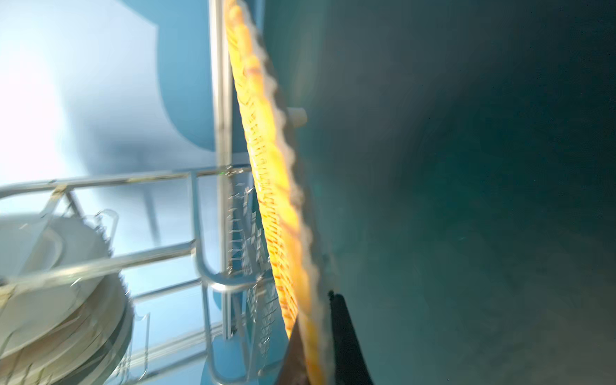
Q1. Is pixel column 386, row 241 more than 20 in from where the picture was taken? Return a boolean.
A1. false

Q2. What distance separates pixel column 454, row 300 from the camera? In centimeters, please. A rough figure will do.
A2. 15 cm, roughly.

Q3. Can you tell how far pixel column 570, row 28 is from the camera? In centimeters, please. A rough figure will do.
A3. It's roughly 9 cm from the lens.

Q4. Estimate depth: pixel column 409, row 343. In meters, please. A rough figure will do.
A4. About 0.19 m from the camera.

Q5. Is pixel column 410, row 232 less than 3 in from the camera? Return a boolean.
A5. false

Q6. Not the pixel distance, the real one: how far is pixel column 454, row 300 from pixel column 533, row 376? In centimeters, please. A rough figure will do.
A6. 4 cm or so.

